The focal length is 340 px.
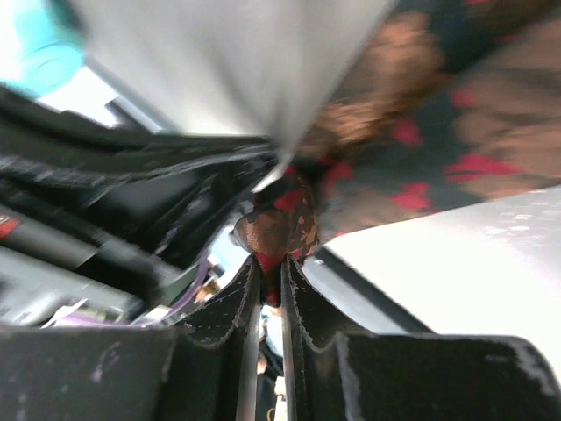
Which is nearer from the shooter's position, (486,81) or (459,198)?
(486,81)

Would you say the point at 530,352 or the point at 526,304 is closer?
the point at 530,352

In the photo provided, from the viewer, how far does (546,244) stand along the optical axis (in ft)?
0.347

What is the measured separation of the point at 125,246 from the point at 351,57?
112 millimetres

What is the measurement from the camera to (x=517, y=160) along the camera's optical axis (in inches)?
2.89

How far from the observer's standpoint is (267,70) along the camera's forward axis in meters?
0.139

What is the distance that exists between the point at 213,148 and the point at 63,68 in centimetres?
18.7

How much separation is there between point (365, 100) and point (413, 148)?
0.025 metres

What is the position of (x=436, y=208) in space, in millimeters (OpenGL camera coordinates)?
(48, 2, -106)

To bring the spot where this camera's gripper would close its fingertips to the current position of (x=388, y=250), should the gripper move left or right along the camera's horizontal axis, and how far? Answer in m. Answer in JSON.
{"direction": "right", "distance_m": 0.062}

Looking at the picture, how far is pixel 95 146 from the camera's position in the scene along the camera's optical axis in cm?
13.9

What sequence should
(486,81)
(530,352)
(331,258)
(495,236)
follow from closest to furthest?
(530,352), (486,81), (495,236), (331,258)

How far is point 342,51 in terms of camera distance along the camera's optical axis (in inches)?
4.17

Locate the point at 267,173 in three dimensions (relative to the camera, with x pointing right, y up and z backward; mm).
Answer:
(-7, 21, -180)

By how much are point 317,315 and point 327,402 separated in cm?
5.4

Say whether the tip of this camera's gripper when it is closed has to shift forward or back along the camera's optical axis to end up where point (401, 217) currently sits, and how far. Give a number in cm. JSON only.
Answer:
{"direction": "back", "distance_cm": 2.6}

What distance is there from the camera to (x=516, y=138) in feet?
0.229

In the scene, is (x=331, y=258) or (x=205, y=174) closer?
(x=205, y=174)

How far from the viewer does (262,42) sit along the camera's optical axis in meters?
0.129

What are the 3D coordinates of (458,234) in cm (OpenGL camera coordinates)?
(6.9, -0.8, -13.3)

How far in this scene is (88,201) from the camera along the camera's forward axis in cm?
13.2

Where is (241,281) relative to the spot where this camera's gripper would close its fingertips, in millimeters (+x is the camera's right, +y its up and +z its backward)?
(-8, -1, 42)

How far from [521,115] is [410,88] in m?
0.035

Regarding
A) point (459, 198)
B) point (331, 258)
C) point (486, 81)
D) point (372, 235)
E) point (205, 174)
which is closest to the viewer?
point (486, 81)

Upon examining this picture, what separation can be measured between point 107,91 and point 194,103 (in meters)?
0.191

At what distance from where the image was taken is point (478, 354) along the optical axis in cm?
3.2

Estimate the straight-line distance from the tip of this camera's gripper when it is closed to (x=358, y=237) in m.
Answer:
0.069
